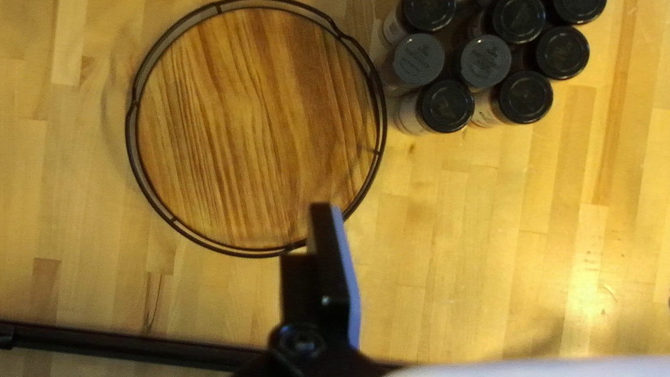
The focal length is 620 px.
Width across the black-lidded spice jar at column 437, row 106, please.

3.9cm.

